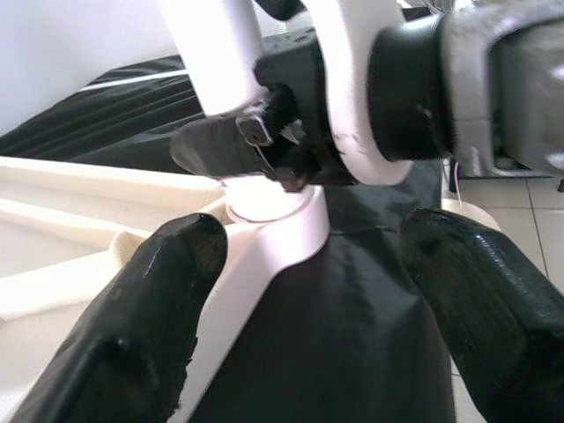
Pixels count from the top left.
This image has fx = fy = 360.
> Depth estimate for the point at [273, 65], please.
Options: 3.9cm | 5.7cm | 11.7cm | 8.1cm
11.7cm
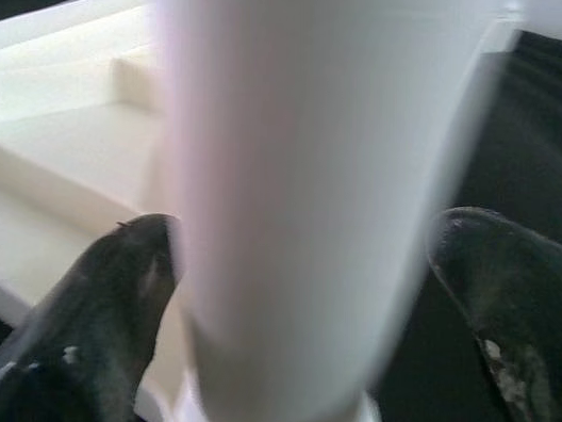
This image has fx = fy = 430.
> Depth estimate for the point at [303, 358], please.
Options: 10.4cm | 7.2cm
7.2cm
